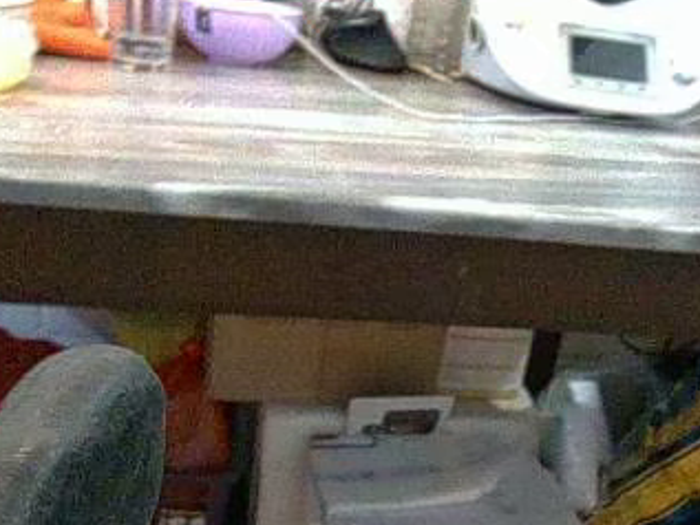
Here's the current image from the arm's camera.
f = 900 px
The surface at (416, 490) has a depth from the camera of 102.7 cm.
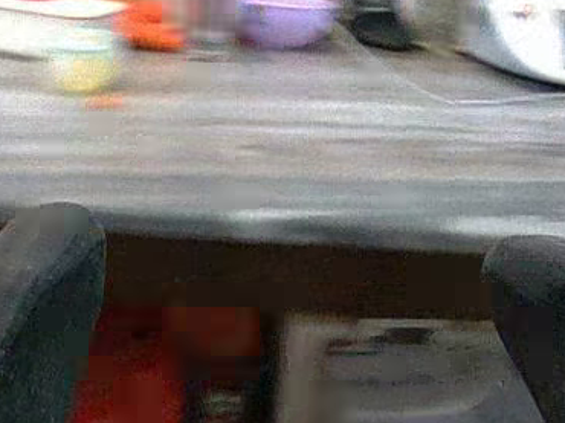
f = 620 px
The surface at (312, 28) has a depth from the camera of 81.1 cm.
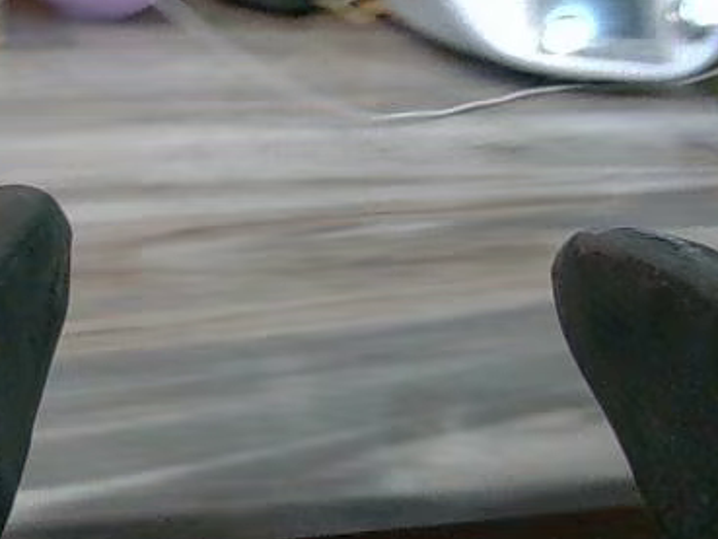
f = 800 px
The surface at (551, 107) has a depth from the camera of 59.0 cm.
